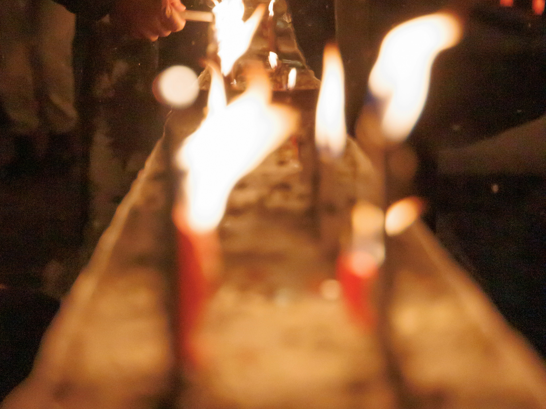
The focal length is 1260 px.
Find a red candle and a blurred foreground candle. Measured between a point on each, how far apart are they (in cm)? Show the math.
Red candle: pixel (194, 281), depth ≈ 53.5 cm
Blurred foreground candle: pixel (215, 183), depth ≈ 62.1 cm
Offset across the image ≈ 4.3 cm
Depth offset = 62.1 − 53.5 = 8.6 cm
Straight-line distance = √(offset across the image² + depth offset²) = √(4.3² + 8.6²) = 9.6 cm
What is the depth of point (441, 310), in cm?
53.2
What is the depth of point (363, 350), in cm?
51.4
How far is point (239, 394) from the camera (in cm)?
49.1
